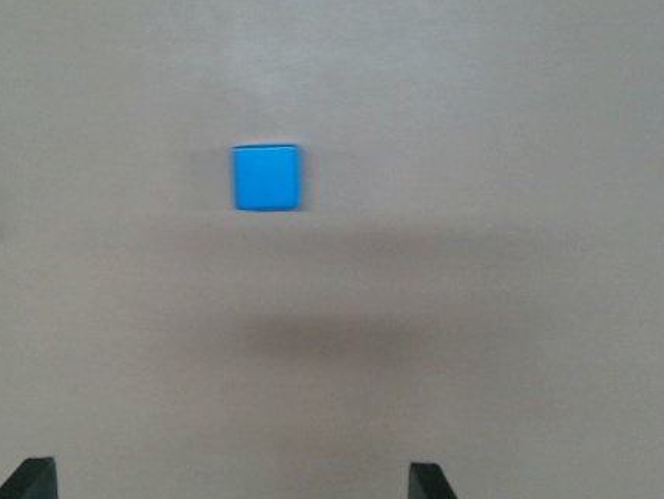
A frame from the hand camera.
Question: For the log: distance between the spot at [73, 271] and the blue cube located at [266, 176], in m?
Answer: My estimate is 0.211m.

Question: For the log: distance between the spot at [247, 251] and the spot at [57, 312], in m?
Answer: My estimate is 0.192m.

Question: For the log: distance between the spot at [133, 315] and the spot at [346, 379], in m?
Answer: My estimate is 0.206m.

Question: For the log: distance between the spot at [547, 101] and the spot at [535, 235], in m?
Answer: My estimate is 0.111m.

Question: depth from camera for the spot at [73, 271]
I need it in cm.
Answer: About 53.2cm from the camera.

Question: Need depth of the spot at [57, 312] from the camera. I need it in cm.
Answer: Roughly 54.0cm.

